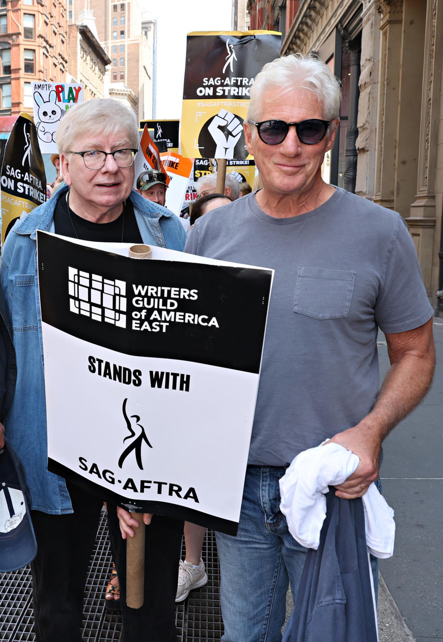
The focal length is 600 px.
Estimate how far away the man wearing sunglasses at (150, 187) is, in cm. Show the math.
Opposite edges: (153, 169), (153, 202)
Physical size ≈ 28.3 cm
Apparent size = 202 − 169 = 33 px
Depth = focal length × physical size ÷ apparent size = 600 × 28.3 ÷ 33 = 514.5 cm
